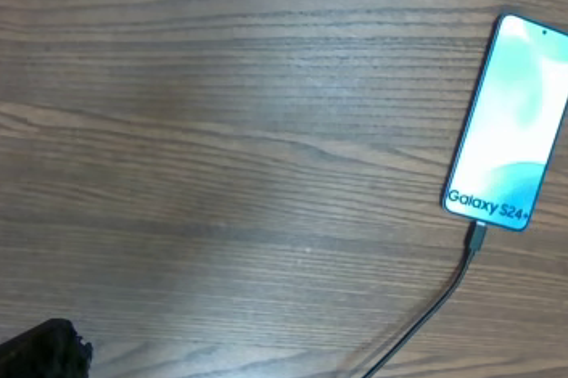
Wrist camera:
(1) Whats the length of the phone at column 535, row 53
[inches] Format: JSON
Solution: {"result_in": 6.2}
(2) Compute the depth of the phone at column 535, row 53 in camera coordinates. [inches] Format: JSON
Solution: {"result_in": 15.7}
